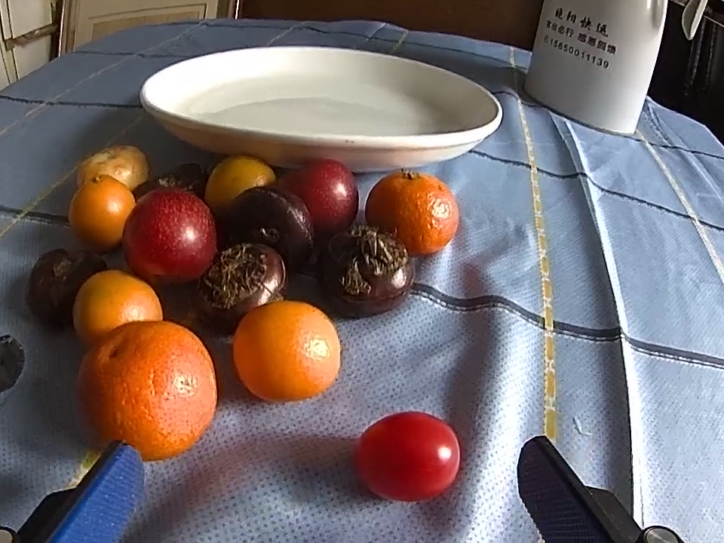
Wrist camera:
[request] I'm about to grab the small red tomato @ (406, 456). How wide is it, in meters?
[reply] 0.032 m
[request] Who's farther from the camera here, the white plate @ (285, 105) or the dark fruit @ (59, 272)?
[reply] the white plate
